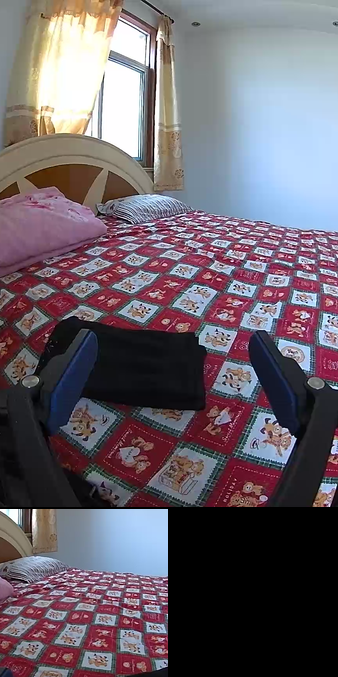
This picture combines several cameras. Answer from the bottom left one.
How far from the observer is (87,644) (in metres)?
0.560

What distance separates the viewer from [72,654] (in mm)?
508

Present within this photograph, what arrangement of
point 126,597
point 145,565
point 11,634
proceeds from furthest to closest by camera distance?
1. point 145,565
2. point 126,597
3. point 11,634

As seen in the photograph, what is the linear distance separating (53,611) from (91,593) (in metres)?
0.300

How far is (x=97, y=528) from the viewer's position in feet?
8.016

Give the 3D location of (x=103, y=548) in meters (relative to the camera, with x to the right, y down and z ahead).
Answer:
(0.244, -0.580, 2.496)

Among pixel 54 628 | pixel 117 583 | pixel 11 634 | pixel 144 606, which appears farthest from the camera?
pixel 117 583

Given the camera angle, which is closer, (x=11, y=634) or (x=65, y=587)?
(x=11, y=634)

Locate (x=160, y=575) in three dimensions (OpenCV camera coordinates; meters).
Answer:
(0.976, -0.243, 2.413)

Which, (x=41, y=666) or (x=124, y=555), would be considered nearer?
(x=41, y=666)

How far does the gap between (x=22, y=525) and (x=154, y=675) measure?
1.929m

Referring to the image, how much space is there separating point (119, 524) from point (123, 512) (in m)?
0.158

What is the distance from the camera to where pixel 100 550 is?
251.1 centimetres

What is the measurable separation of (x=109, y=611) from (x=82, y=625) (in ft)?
0.519

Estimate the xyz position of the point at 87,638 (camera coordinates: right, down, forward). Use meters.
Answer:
(0.008, 0.139, 0.601)

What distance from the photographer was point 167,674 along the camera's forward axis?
36.6 centimetres

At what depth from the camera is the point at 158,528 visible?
7.460 ft

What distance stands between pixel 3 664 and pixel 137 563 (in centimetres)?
226.2

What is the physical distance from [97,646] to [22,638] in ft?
0.755

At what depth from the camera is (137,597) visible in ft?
3.292

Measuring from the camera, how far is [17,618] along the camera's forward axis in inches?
28.28

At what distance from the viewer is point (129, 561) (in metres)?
2.465

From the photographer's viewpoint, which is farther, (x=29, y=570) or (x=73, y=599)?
(x=29, y=570)
